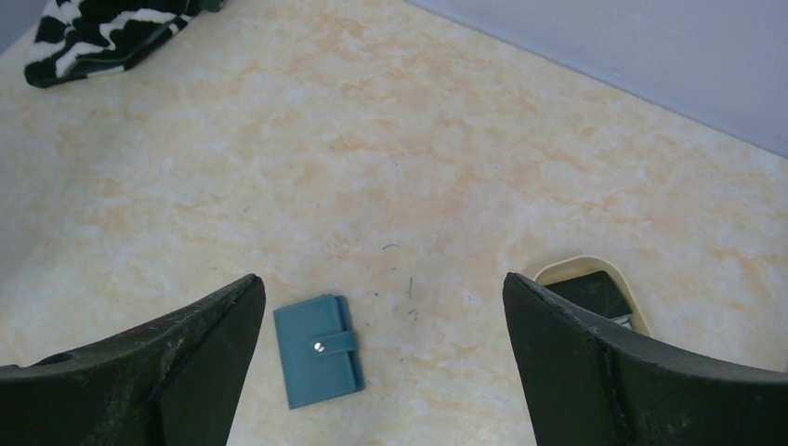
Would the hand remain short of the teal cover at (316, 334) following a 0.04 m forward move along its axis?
yes
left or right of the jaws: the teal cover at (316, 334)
left
